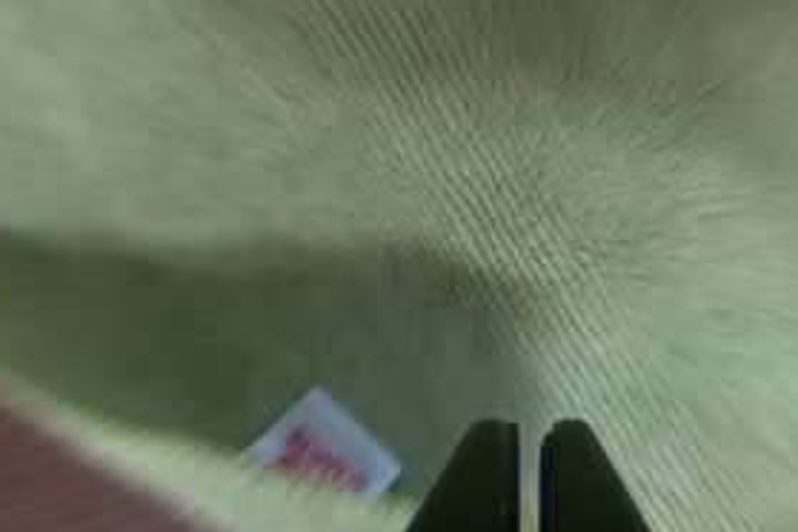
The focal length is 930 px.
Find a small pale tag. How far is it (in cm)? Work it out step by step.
Position in the image: (316, 447)
Endpoints: (281, 417), (362, 494)
Apparent span = √((362 − 281)² + (494 − 417)²) = 112 px
Real span ≈ 1.8 cm
Depth = focal length × real span / apparent span = 930 × 1.8 / 112 = 14.9 cm
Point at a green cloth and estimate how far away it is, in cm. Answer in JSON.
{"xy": [702, 35], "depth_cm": 13.7}
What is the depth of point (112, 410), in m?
0.156
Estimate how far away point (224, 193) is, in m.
0.147
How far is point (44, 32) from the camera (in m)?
0.144
